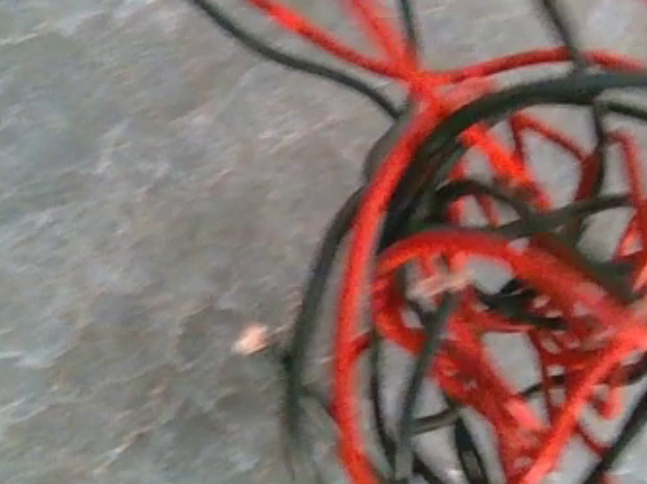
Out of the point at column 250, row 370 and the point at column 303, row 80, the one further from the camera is the point at column 303, row 80.
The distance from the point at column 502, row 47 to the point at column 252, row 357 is 187 millimeters.
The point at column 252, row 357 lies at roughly 193 millimeters from the camera.
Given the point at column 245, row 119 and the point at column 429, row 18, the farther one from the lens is the point at column 429, row 18.
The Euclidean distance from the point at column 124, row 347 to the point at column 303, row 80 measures 104 millimeters.
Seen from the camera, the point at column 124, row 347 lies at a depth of 173 millimeters.
